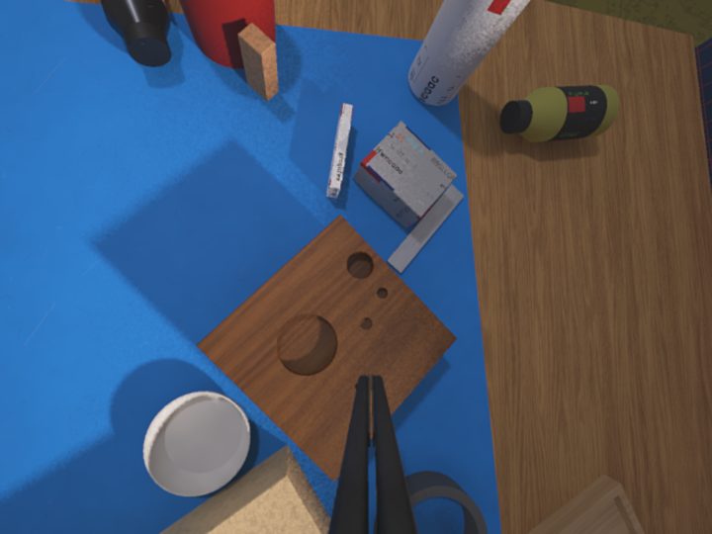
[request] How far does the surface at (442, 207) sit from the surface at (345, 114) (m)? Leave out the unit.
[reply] 0.124
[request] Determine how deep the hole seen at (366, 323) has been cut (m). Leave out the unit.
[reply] 0.003
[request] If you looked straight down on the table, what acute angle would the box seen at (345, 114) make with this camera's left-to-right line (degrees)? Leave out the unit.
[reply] 82
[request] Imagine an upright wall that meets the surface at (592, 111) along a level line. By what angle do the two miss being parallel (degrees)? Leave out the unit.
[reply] 63
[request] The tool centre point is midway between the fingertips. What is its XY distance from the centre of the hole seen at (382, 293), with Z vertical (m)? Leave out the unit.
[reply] 0.050
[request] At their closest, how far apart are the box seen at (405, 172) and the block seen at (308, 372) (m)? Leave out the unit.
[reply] 0.052
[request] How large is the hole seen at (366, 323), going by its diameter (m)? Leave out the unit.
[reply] 0.009
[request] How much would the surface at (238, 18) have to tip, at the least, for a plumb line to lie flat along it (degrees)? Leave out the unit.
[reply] 0
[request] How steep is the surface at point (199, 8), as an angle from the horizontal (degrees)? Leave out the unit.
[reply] 89
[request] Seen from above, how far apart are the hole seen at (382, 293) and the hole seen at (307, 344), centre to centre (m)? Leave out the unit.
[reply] 0.064
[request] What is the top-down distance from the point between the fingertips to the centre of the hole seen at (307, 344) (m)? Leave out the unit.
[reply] 0.018
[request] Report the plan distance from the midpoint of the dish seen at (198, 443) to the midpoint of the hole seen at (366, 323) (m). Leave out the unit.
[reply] 0.145
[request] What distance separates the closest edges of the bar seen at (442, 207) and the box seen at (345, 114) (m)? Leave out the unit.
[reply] 0.073
